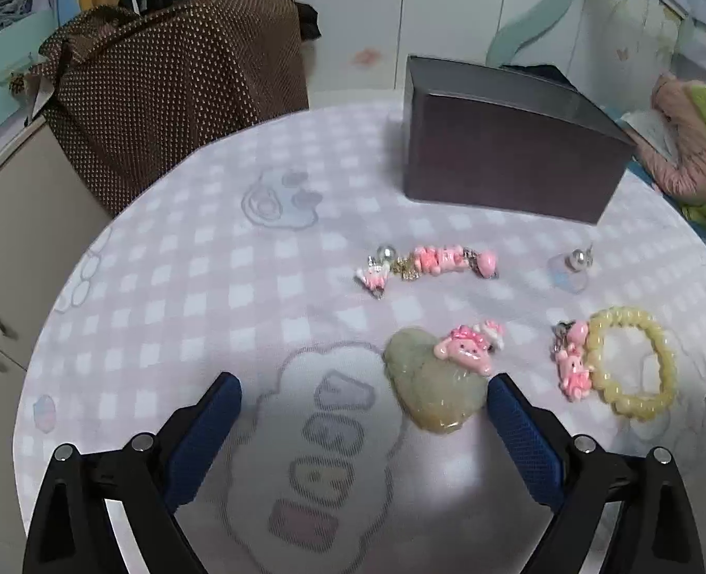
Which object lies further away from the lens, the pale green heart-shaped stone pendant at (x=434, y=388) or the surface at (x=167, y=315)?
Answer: surface at (x=167, y=315)
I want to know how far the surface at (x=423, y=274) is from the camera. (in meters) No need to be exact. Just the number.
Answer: 0.15
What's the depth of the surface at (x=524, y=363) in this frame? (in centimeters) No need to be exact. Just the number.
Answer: 12
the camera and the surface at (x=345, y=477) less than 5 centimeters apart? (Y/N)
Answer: N
